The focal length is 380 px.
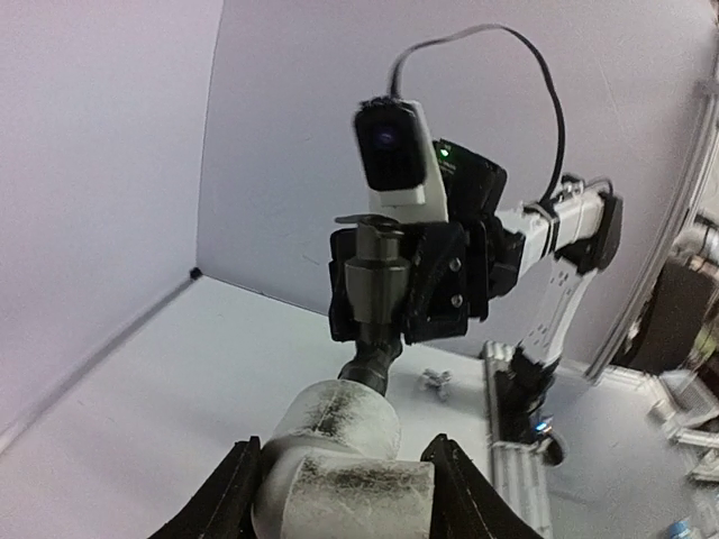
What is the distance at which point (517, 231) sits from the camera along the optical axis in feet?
1.161

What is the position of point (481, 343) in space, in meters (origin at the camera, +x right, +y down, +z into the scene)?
(0.310, 0.189, 0.854)

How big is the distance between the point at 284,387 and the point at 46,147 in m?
0.552

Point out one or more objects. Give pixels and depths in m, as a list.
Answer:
- dark faucet (378, 293): 0.204 m
- fitting (337, 455): 0.084 m

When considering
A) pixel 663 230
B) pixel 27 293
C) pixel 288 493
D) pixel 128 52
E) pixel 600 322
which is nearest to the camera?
pixel 288 493

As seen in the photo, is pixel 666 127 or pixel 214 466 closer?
pixel 214 466

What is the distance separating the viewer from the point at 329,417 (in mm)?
99

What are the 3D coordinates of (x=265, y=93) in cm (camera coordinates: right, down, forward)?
(-17.7, -35.5, 73.8)

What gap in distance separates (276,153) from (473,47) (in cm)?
45.5

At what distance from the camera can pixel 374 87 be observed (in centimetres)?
68.4

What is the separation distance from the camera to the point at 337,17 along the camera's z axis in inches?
25.18

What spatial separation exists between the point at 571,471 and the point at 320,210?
2.389 ft

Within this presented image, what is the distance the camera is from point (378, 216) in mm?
232

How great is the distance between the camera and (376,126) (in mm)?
204

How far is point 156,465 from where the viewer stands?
1.461ft

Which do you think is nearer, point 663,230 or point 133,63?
point 133,63

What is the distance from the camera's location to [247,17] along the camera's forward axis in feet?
2.214

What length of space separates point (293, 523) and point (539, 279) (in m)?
0.811
